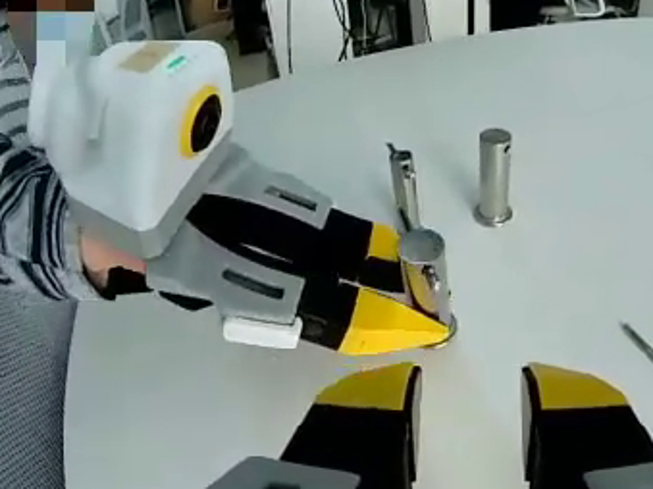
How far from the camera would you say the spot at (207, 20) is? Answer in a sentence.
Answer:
The depth is 438.3 centimetres.
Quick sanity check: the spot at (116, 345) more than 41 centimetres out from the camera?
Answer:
Nope
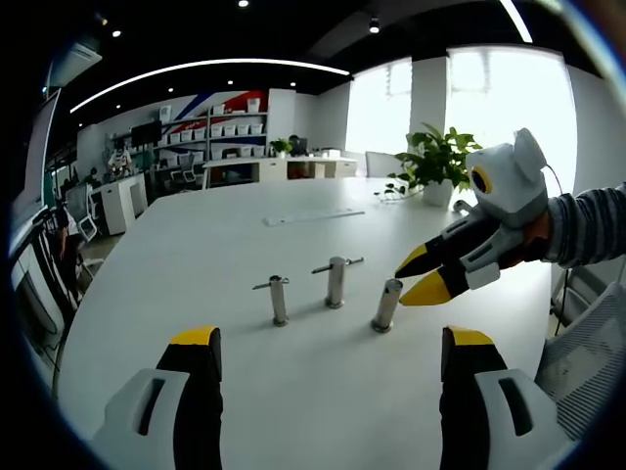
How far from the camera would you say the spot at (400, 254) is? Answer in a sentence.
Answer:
The depth is 39.4 centimetres.
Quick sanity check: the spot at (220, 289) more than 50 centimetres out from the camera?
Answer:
Nope
